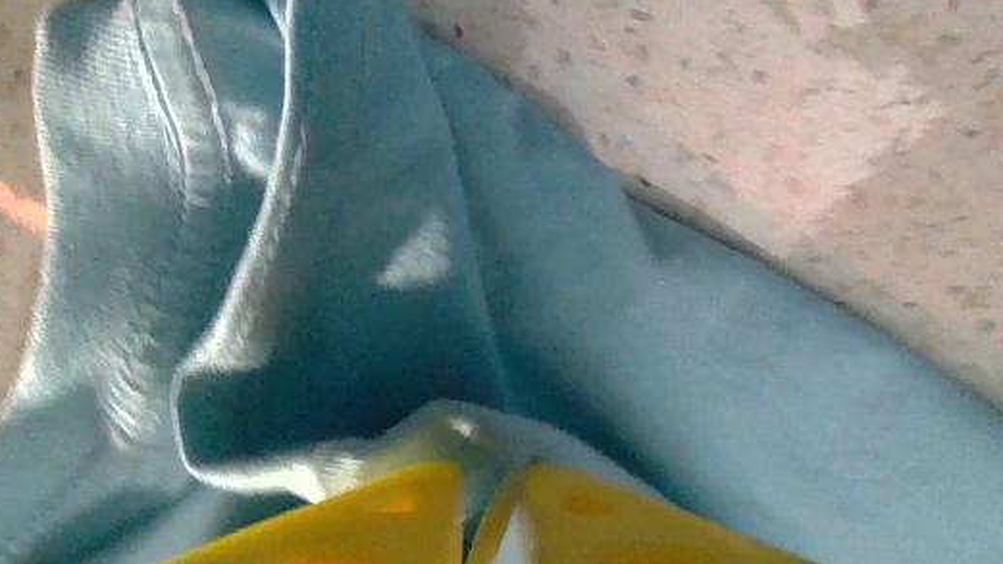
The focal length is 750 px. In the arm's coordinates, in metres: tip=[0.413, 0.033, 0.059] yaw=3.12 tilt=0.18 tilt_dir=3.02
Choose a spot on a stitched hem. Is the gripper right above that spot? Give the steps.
Stitched hem: at (153, 133)
Spot straight below the gripper: (454, 341)
Gap right in the image: about -0.043 m
Gap up in the image: about 0.034 m
Image right, in the arm's axes = (cos(yaw), sin(yaw)) = (cos(3.12), sin(3.12)) = (-1.000, 0.022)
Image up, in the arm's axes = (-sin(yaw), cos(yaw)) = (-0.022, -1.000)
Move = gap right * image right + gap up * image up = -0.043 * (-1.000, 0.022) + 0.034 * (-0.022, -1.000) = (0.042, -0.035) m
Target = tip + move = (0.413, 0.033) + (0.042, -0.035) = (0.455, -0.002) m
Length of the move = sqrt(0.042^2 + (-0.035)^2) = 0.055 m
Lined up (within 0.02 m)? 0.055 >= 0.02, so no
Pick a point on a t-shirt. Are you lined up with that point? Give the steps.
T-shirt: at (345, 247)
Spot straight below the gripper: (454, 341)
Gap right in the image: about -0.016 m
Gap up in the image: about 0.018 m
Image right, in the arm's axes = (cos(yaw), sin(yaw)) = (cos(3.12), sin(3.12)) = (-1.000, 0.022)
Image up, in the arm's axes = (-sin(yaw), cos(yaw)) = (-0.022, -1.000)
Move = gap right * image right + gap up * image up = -0.016 * (-1.000, 0.022) + 0.018 * (-0.022, -1.000) = (0.016, -0.018) m
Target = tip + move = (0.413, 0.033) + (0.016, -0.018) = (0.429, 0.015) m
Length of the move = sqrt(0.016^2 + (-0.018)^2) = 0.024 m
Lined up (within 0.02 m)? 0.024 >= 0.02, so no
